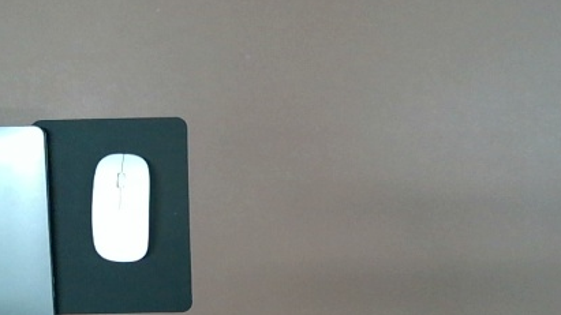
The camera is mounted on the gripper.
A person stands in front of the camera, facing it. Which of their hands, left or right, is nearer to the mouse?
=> right
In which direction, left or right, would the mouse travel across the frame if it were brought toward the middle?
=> right
